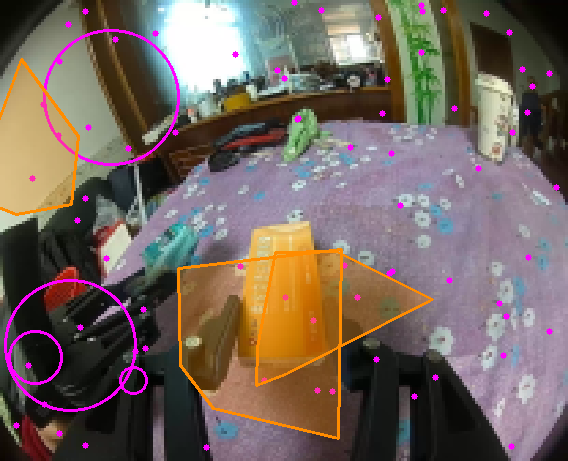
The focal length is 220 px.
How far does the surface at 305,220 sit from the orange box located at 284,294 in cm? Approximately 16.0 cm.
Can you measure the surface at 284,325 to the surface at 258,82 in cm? About 90.5 cm apart.
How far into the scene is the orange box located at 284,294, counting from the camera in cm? That's 12.1 cm.
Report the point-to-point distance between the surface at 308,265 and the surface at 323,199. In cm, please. Straight line: 17.5 cm.
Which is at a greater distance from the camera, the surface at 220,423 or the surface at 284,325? The surface at 220,423 is farther.
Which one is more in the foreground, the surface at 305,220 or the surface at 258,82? Should be the surface at 305,220.
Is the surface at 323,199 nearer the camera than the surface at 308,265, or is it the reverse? Pretty sure it's the surface at 308,265.
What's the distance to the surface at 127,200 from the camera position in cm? Depth: 94.6 cm.
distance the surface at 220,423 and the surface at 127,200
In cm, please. Somewhere around 119.1 cm.
